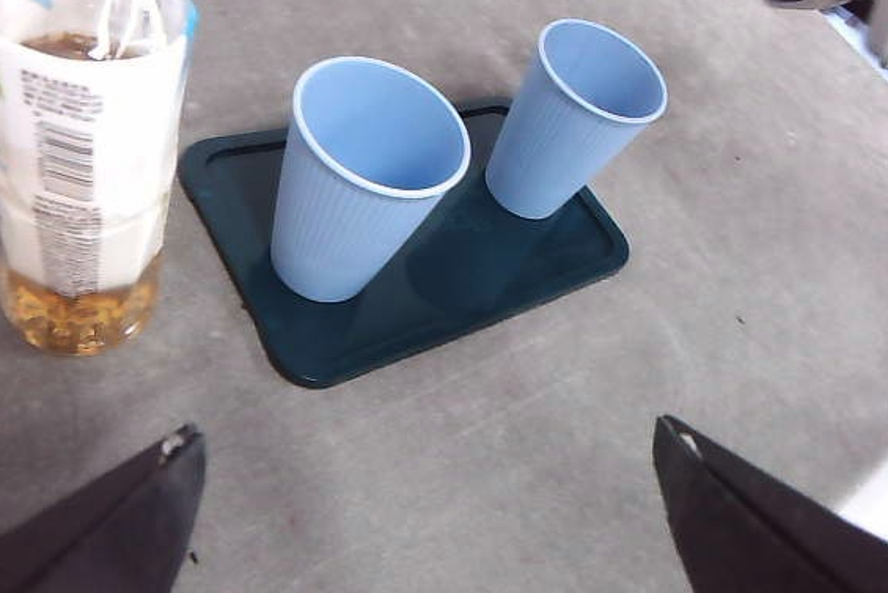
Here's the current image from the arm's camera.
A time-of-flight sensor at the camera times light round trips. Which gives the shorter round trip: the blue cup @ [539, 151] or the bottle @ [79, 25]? the bottle
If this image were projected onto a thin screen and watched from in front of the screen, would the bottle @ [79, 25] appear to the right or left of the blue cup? left
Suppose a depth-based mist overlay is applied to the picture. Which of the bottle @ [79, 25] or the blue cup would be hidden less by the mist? the bottle
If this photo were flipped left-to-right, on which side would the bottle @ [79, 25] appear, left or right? right
